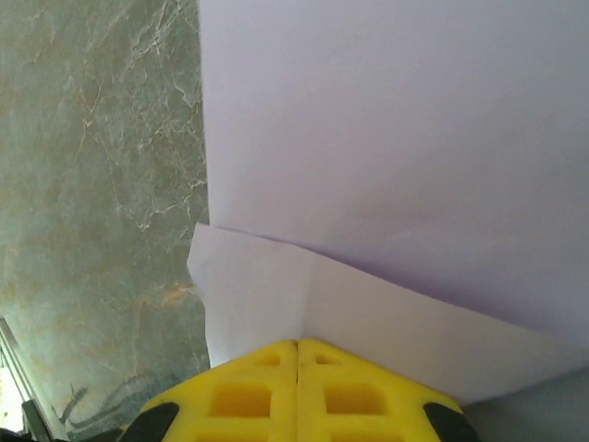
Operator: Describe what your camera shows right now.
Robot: Yellow gripper fingers are closed together at the edge of a folded white sheet, with a grey-green veined surface to the left.
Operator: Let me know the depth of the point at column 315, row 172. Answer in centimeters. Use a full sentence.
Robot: The camera's distance to the point at column 315, row 172 comes out to 8.8 cm.
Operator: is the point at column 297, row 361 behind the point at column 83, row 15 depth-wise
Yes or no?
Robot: no
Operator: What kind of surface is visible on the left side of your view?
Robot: A grey-green, stone-like surface with pale veins
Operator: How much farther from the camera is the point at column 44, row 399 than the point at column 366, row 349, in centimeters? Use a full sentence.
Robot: The point at column 44, row 399 sits deeper in the scene than the point at column 366, row 349, by 29.8 cm.
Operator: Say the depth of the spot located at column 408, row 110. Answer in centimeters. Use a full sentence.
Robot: Judging by eye, the spot located at column 408, row 110 is 7.0 cm from the camera.
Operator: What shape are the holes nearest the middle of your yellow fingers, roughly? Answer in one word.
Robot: Rectangular
